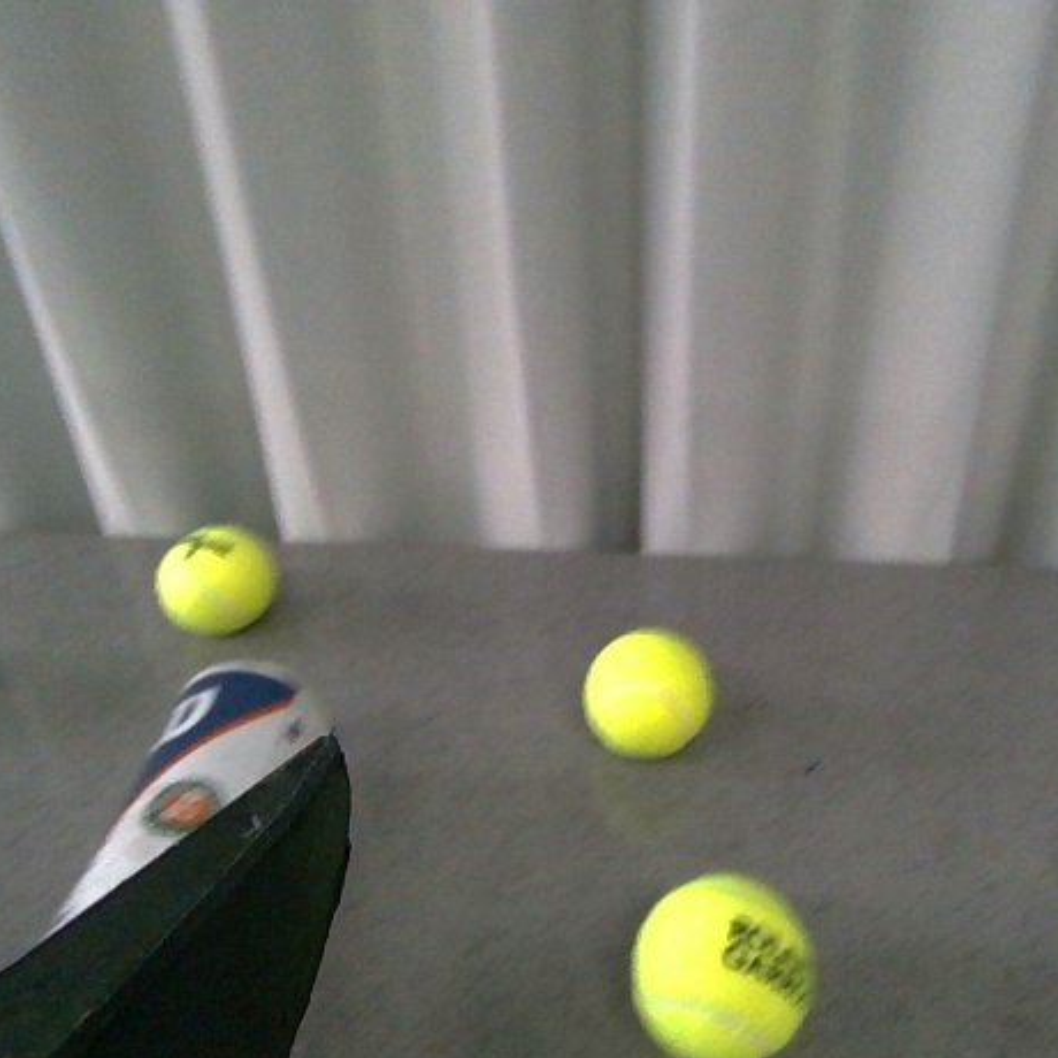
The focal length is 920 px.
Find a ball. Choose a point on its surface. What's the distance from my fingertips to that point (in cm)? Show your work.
Where the fingertips would meet: pixel (712, 768), depth ≈ 10.0 cm
Ball: pixel (723, 953), depth ≈ 32.5 cm
Ahead = object depth − fingertip depth = 32.5 − 10.0 = 22.5 cm
Right of the fingertips ≈ 2.2 cm
Down from the fingertips ≈ 11.7 cm
Straight-line distance = √(ahead² + right² + down²) = √(22.5² + 2.2² + 11.7²) = 25.5 cm
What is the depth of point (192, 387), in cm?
69.7
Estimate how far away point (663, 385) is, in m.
0.63
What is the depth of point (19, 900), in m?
0.42
